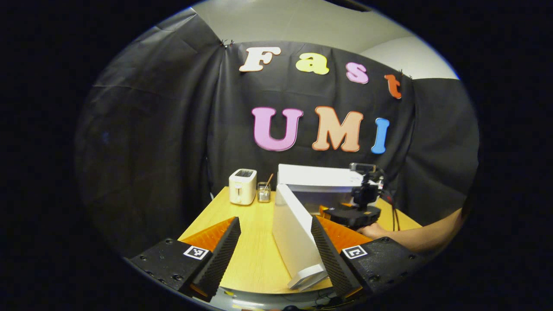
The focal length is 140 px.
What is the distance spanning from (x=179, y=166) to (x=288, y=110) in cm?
71.0

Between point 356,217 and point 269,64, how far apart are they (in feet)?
3.32

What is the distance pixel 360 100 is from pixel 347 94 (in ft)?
0.37

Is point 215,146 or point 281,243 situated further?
point 215,146

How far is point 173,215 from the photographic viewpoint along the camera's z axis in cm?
53.2

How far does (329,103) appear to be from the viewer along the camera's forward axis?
2.486 feet

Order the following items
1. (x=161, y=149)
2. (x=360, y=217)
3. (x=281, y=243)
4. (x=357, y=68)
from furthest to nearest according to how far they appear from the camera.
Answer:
(x=357, y=68) > (x=161, y=149) > (x=281, y=243) > (x=360, y=217)

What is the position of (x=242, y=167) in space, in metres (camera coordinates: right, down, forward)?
(-0.216, 0.057, 0.852)

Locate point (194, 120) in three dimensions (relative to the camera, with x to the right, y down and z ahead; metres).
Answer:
(-0.472, -0.253, 0.669)

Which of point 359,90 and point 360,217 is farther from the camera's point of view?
point 359,90

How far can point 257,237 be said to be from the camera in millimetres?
419

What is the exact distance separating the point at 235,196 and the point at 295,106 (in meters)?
0.67

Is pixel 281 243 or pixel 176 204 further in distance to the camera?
pixel 176 204

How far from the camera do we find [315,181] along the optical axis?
16.98 inches

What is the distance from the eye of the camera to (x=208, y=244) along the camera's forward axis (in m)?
0.08

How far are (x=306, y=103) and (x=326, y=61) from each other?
45.4 cm

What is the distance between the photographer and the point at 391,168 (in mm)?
792

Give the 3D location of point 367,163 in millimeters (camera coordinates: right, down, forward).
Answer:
(638, 29, 825)

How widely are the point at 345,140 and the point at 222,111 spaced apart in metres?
0.81

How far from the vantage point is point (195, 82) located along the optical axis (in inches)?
22.51

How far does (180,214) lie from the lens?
585 millimetres

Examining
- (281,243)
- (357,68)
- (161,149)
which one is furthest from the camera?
(357,68)

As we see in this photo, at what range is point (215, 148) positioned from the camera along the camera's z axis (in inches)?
32.09
